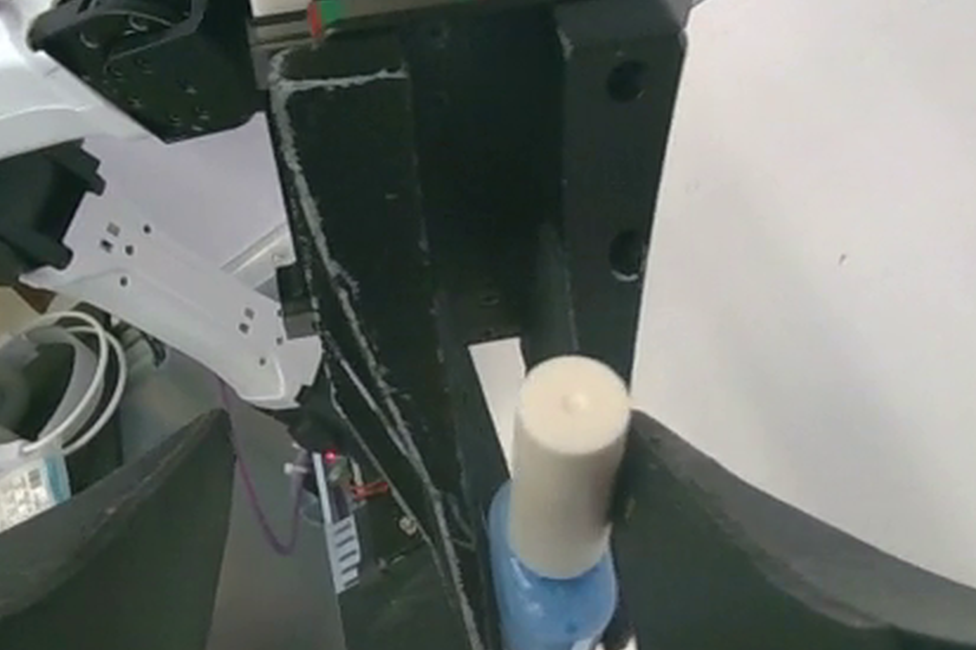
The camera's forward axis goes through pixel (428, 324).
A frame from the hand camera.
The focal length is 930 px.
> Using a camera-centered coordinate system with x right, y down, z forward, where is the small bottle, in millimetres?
(18, 28, 135)
